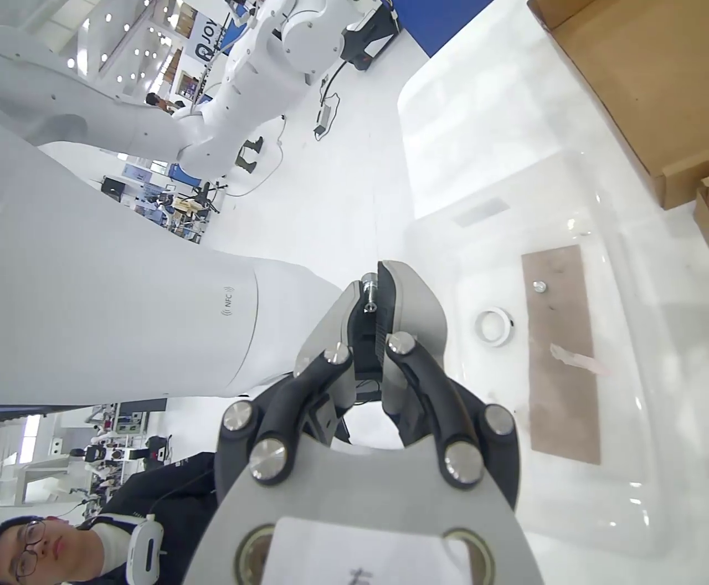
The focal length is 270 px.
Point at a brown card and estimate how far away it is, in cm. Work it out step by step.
Position in the image: (562, 388)
Opposite edges: (556, 248), (567, 458)
Apparent size = sqrt((567 - 556)^2 + (458 - 248)^2) = 210 px
Physical size ≈ 21.6 cm
Depth = focal length * physical size / apparent size = 270 * 21.6 / 210 = 27.8 cm
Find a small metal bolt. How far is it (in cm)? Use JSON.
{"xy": [368, 286], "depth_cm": 12.6}
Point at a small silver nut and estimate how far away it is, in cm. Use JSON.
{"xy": [539, 286], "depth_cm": 30.0}
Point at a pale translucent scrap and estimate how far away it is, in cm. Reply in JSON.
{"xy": [576, 361], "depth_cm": 26.1}
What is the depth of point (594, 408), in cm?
24.2
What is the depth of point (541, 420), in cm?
26.9
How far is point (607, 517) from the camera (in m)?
0.213
